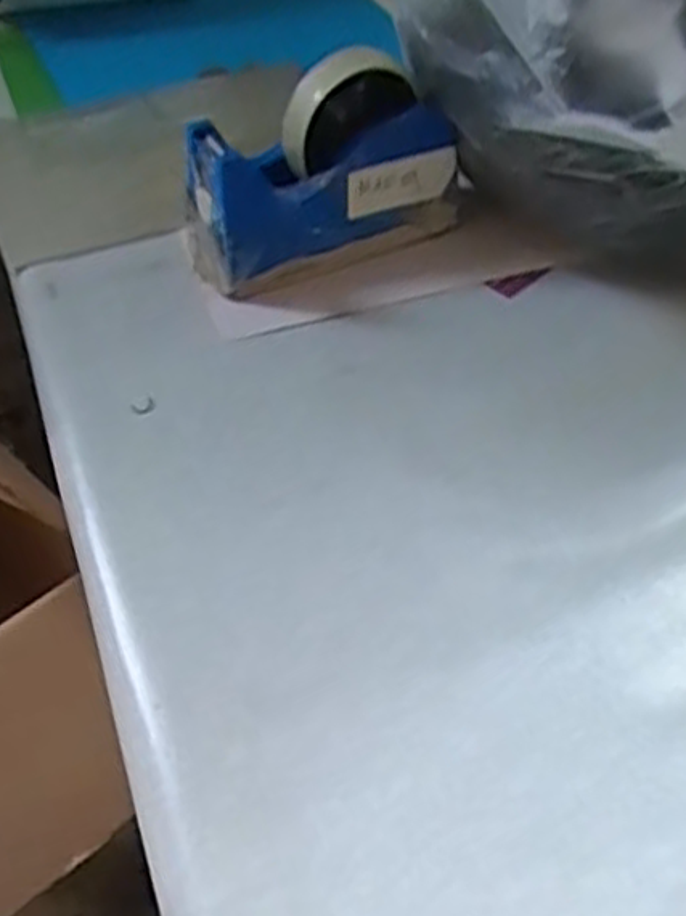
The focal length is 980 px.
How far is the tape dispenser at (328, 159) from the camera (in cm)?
56.7
